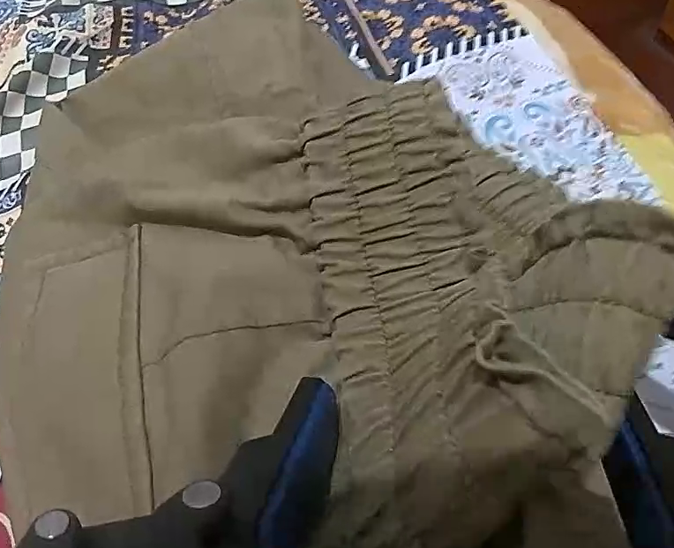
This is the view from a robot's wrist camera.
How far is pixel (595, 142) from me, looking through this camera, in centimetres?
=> 27.6
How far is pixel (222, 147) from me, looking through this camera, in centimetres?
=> 19.8
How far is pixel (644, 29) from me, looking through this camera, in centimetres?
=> 119.6
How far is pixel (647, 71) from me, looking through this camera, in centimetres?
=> 111.6
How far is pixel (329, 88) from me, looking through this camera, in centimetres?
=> 26.5
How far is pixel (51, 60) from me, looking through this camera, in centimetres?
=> 30.1
